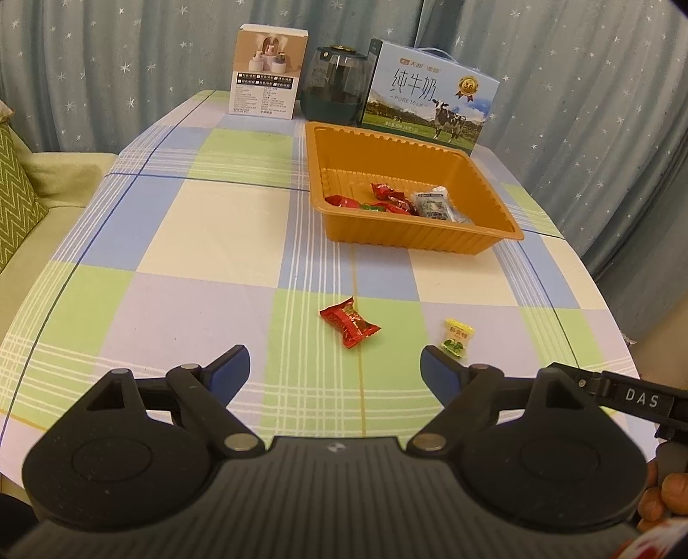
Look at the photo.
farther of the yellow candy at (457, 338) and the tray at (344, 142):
the tray
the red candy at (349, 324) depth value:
0.271 metres
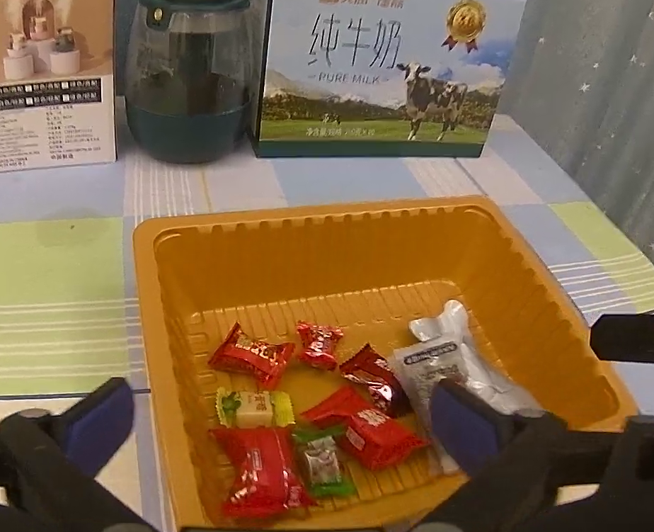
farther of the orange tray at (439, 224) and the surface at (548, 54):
the surface at (548, 54)
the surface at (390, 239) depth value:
0.384 metres
